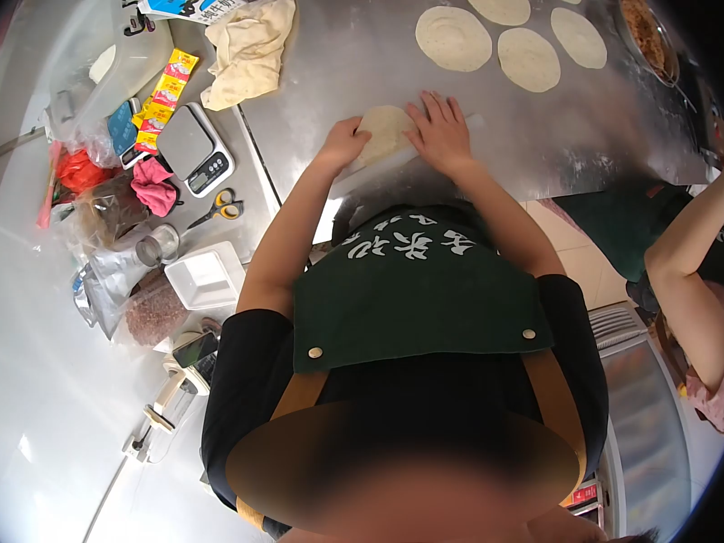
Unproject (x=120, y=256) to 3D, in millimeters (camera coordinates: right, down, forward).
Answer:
(-627, -46, 522)

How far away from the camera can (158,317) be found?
1.968 ft

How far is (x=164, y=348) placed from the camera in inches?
27.91

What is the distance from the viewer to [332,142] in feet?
1.246

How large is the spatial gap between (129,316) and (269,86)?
71.1 centimetres

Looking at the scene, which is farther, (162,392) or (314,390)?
(162,392)

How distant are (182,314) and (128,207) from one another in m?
0.355

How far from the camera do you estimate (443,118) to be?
0.389m

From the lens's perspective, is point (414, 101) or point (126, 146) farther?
point (126, 146)

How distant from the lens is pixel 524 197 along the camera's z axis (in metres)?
0.472

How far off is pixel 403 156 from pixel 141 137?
1.921ft

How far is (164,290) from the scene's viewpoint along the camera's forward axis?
63.4 centimetres

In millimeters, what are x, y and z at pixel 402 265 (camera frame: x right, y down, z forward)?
(41, -7, 285)

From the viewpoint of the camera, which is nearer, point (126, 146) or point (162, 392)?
point (126, 146)

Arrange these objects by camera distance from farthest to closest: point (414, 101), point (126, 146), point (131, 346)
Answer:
point (131, 346) > point (126, 146) > point (414, 101)

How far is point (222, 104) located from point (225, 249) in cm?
33.5

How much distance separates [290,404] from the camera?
0.204 meters

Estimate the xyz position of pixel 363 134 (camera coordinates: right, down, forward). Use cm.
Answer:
(0.6, -22.2, 41.0)

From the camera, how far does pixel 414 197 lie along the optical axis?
51.0 cm

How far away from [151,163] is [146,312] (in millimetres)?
389

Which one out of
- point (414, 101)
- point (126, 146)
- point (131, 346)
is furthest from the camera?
point (131, 346)

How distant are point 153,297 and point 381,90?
0.734m

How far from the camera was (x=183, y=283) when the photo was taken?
26.37 inches
